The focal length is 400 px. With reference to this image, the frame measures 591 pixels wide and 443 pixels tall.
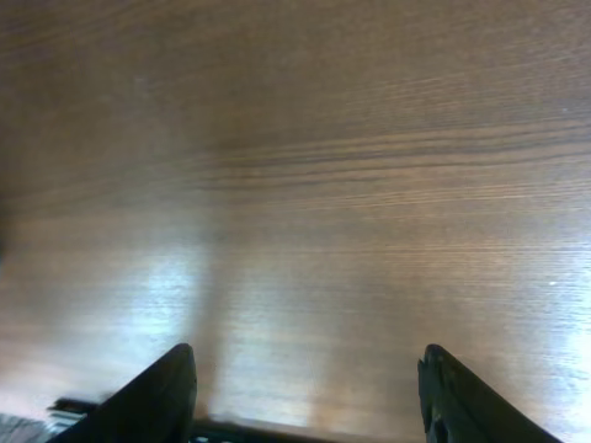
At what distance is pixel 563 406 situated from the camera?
349mm

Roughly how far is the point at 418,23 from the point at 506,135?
0.105 metres

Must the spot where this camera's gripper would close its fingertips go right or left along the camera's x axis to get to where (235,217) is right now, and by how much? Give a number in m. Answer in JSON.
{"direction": "left", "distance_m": 0.062}

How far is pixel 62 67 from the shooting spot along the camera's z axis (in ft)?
1.382

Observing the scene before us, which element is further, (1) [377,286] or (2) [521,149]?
(1) [377,286]

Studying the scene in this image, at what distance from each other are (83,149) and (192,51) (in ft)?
0.612

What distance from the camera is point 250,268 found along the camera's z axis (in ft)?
1.387

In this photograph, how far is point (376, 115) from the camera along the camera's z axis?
320mm

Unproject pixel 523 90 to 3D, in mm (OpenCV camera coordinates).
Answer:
(162, -93, 277)

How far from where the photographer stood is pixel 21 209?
528 mm

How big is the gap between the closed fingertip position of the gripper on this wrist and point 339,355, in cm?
34.5

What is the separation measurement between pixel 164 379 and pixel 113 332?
0.535 metres

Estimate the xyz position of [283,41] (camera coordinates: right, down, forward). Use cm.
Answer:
(-0.9, -14.8, 32.7)

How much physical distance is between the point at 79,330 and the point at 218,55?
44.7 cm

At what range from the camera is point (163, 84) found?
1.259ft

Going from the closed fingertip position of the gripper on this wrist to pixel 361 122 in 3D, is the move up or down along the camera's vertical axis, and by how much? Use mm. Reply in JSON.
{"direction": "up", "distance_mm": 116}

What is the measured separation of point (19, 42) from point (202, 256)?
0.303 m

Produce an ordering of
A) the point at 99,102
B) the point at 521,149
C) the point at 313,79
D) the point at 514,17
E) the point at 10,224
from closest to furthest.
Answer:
1. the point at 514,17
2. the point at 521,149
3. the point at 313,79
4. the point at 99,102
5. the point at 10,224

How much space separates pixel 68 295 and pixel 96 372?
0.426 ft

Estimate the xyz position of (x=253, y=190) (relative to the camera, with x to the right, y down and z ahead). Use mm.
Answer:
(-41, -30, 388)

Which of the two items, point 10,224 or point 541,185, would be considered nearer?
point 541,185

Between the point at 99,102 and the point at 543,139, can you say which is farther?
the point at 99,102

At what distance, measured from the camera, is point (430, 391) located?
0.088 metres

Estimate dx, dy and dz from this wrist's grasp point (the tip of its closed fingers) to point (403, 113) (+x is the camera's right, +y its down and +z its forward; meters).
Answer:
(0.083, -0.119, 0.218)

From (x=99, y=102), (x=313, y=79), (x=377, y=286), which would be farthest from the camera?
(x=99, y=102)

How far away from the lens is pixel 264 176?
37.8 centimetres

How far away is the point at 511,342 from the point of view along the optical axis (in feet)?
1.135
